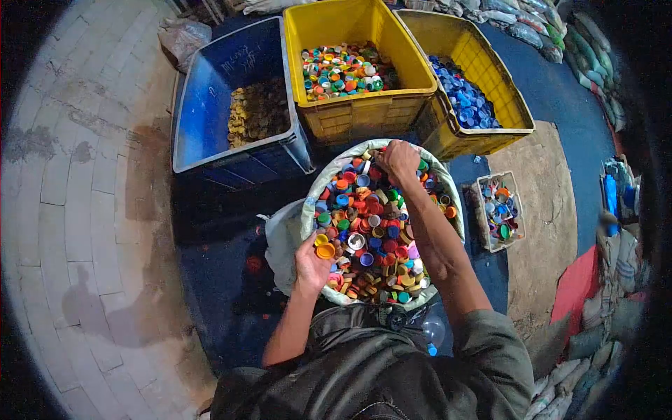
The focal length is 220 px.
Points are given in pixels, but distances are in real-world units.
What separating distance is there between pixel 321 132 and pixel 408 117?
318 mm

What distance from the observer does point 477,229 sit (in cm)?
119.4

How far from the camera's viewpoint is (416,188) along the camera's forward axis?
40.2 centimetres

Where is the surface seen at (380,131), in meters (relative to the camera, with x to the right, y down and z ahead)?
(0.200, -0.309, 0.772)

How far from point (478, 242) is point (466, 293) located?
1258mm

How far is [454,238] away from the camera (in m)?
0.32

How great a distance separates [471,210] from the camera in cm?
119.5

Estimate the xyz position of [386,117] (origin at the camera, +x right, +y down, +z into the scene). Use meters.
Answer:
(0.190, -0.308, 0.639)

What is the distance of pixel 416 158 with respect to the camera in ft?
1.49

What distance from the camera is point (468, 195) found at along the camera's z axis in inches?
47.52

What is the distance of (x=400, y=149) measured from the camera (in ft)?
1.49

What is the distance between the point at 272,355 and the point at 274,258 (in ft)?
1.72

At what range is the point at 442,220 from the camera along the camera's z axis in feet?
1.15

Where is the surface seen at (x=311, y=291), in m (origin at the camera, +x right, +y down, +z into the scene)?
(-0.036, 0.160, 0.407)

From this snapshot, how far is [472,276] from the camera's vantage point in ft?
0.88
